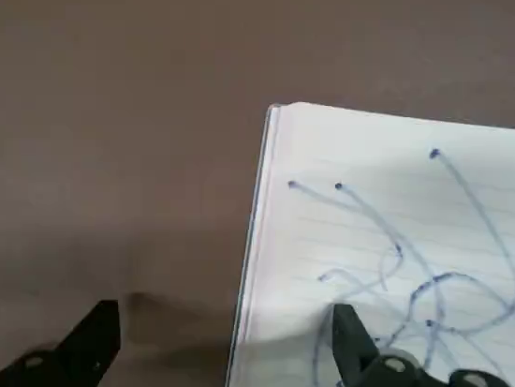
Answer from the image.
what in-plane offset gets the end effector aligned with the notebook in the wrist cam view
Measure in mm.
72 right and 40 up

